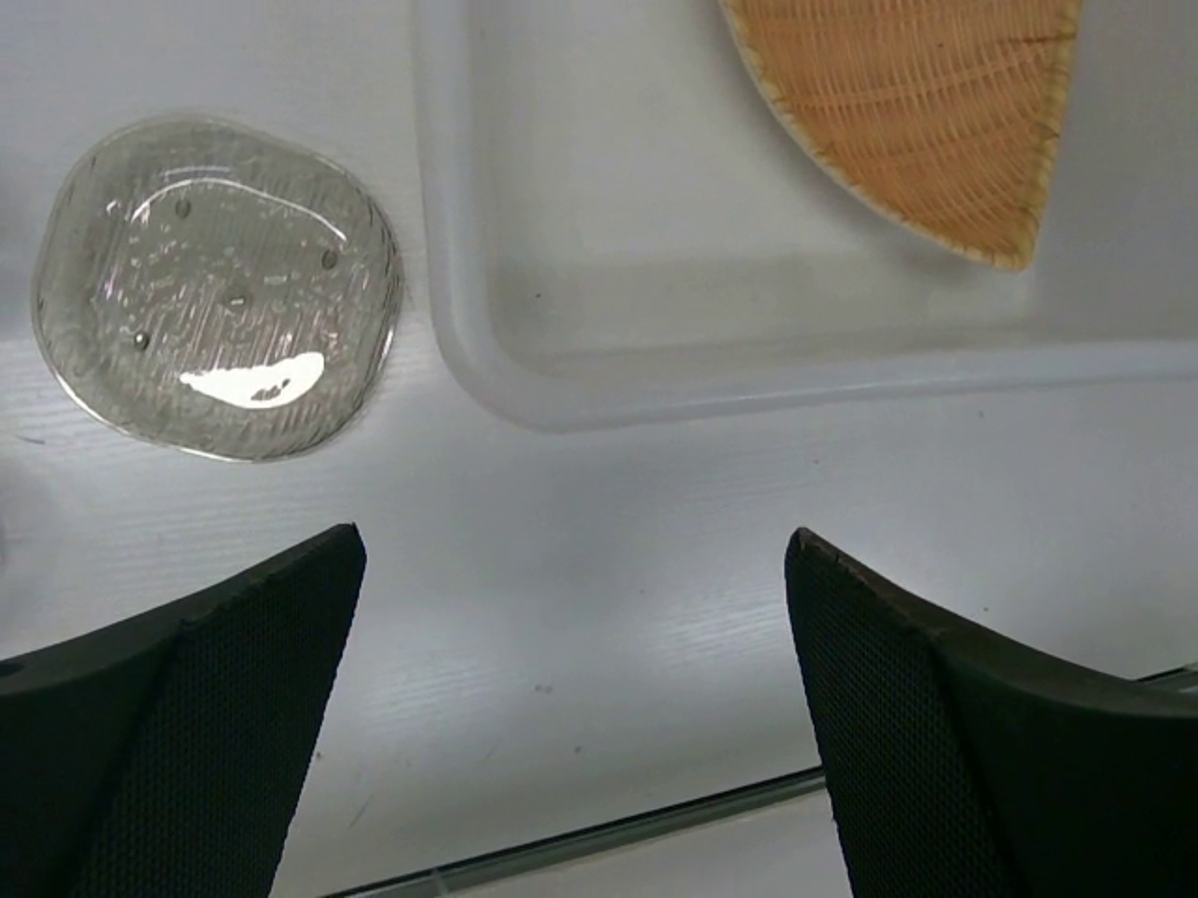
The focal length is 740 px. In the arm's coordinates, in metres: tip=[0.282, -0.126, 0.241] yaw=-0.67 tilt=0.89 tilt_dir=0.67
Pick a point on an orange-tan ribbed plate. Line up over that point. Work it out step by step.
Orange-tan ribbed plate: pixel (925, 101)
Spot straight below the gripper: (465, 476)
Offset right in the picture ≈ 0.244 m
Offset up in the picture ≈ 0.204 m
Picture right, in the arm's axes = (cos(yaw), sin(yaw)) = (cos(-0.67), sin(-0.67)) = (0.784, -0.621)
Picture up, in the arm's axes = (-sin(yaw), cos(yaw)) = (0.621, 0.784)
Move = offset right · picture right + offset up · picture up = 0.244 · (0.784, -0.621) + 0.204 · (0.621, 0.784) = (0.318, 0.008) m
Target = tip + move = (0.282, -0.126) + (0.318, 0.008) = (0.600, -0.118) m
Length of the move = √(0.318² + 0.008²) = 0.318 m
Lined up before the move (within 0.02 m)? 0.318 ≥ 0.02, so no
